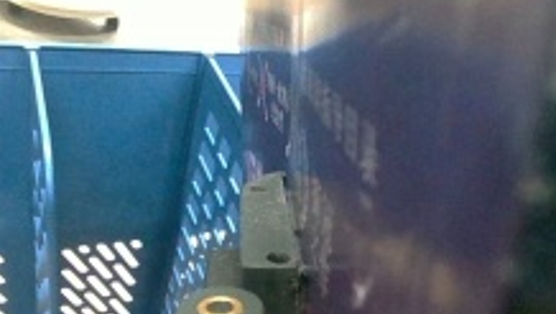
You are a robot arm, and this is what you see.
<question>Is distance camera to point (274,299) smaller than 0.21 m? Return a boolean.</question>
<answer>true</answer>
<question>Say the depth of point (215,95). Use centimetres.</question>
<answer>I'd say 26.7 cm.</answer>
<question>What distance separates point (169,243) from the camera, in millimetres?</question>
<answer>It's roughly 354 mm from the lens.</answer>
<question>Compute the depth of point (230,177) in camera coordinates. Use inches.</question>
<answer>Somewhere near 10.1 in.</answer>
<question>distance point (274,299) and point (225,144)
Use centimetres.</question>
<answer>Roughly 17.6 cm.</answer>
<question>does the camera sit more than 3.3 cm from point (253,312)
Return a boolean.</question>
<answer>true</answer>
